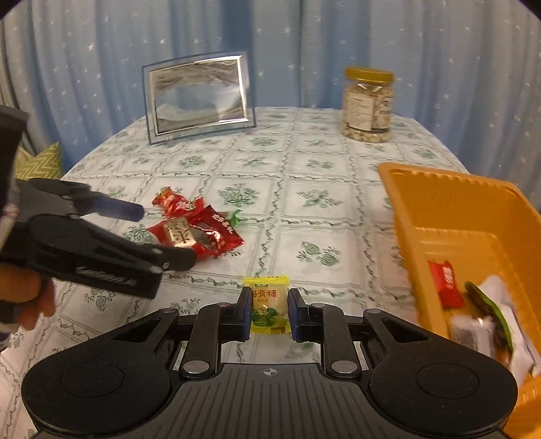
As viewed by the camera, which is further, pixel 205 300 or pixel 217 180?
pixel 217 180

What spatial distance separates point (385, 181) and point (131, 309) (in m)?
0.255

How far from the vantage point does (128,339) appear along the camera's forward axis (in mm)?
68

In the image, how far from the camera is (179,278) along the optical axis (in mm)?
219

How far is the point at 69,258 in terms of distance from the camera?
101 mm

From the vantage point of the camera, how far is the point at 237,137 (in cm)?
45.8

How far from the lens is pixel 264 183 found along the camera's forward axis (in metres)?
0.325

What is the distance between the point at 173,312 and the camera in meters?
0.086

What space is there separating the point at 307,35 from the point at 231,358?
2.314 feet

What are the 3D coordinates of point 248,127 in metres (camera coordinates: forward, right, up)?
(0.471, -0.042, 0.213)

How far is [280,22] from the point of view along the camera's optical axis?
471 millimetres

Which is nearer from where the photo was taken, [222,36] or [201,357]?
[201,357]

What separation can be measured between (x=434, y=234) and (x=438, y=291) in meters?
0.112

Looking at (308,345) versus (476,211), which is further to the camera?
(476,211)

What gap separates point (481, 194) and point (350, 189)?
17.2 cm

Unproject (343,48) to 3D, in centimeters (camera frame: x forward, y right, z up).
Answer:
(55.5, 21.0, 53.1)

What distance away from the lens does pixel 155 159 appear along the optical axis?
1.330 ft
